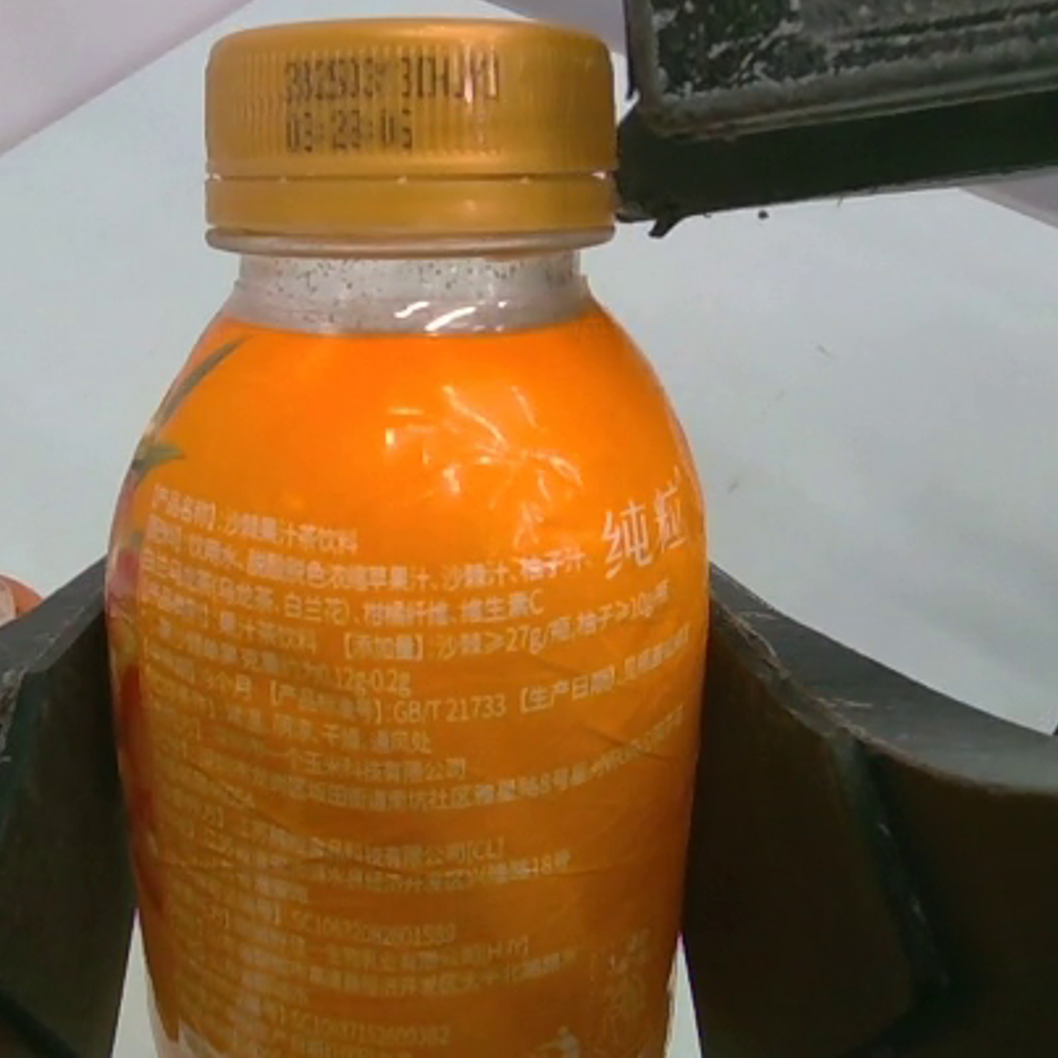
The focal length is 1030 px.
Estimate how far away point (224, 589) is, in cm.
8.7
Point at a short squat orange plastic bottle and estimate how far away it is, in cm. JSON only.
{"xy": [408, 665], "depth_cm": 8.3}
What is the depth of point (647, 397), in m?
0.10
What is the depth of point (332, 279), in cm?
9.0
